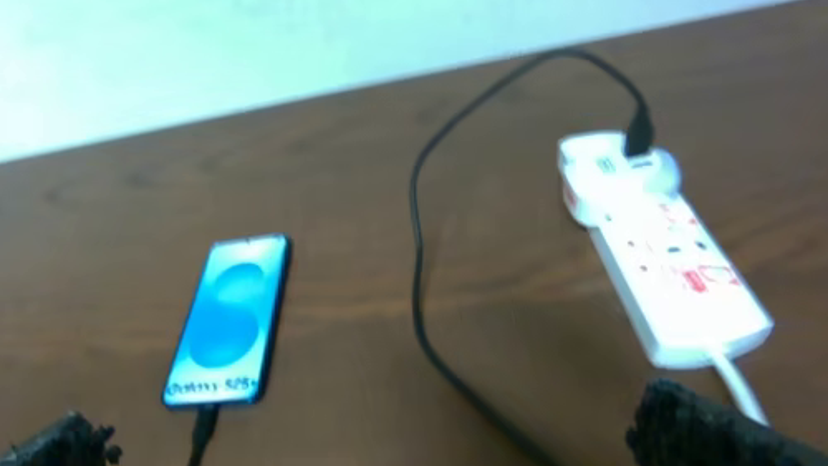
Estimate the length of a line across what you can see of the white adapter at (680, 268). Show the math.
Physical size ≈ 6.9 cm
Endpoints: (623, 304), (718, 246)
Size in the image = √((718 - 623)² + (304 - 246)²) = 111 px
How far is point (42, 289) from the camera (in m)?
0.501
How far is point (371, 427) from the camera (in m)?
0.330
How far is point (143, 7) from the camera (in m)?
0.568
